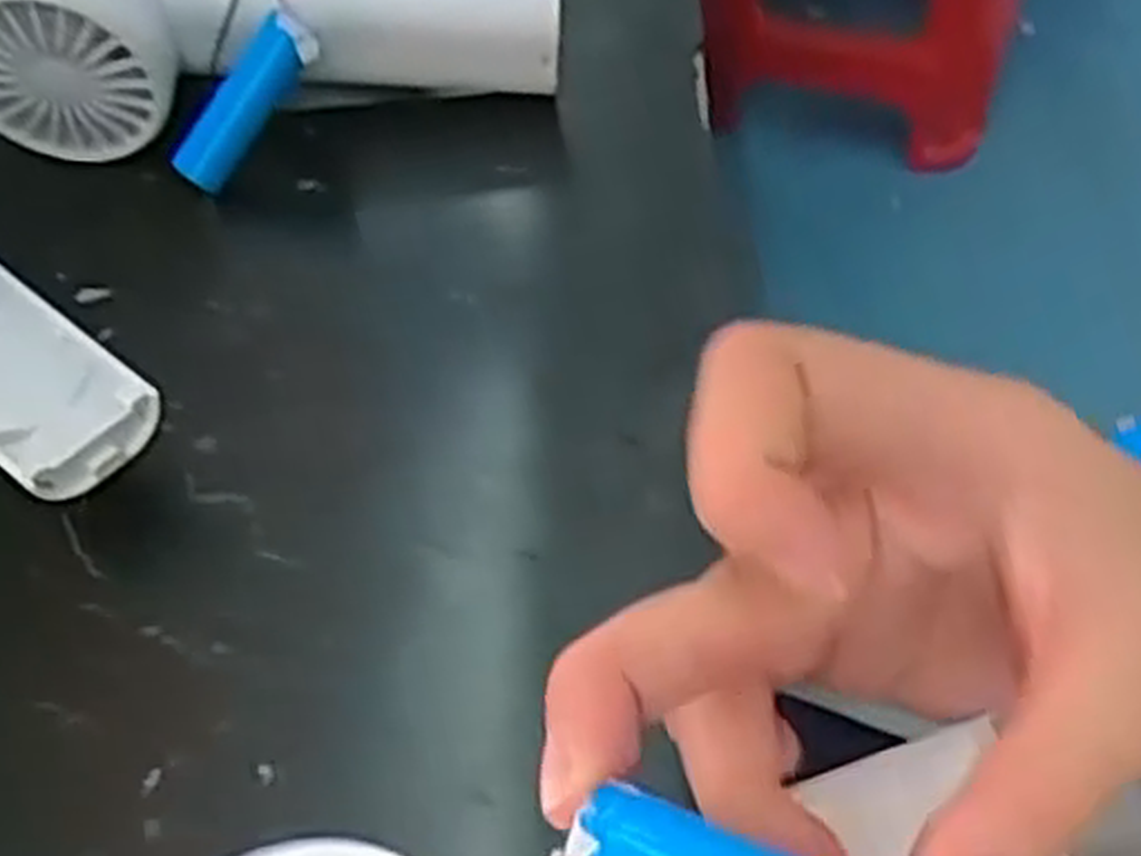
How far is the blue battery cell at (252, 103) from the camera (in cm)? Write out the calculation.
Endpoints: (300, 24), (185, 182)
Actual span ≈ 5.1 cm
Apparent span = sqrt((300 - 185)^2 + (182 - 24)^2) = 195 px
Focal length ≈ 1270 px
Distance = focal length * actual span / apparent span = 1270 * 5.1 / 195 = 33.2 cm
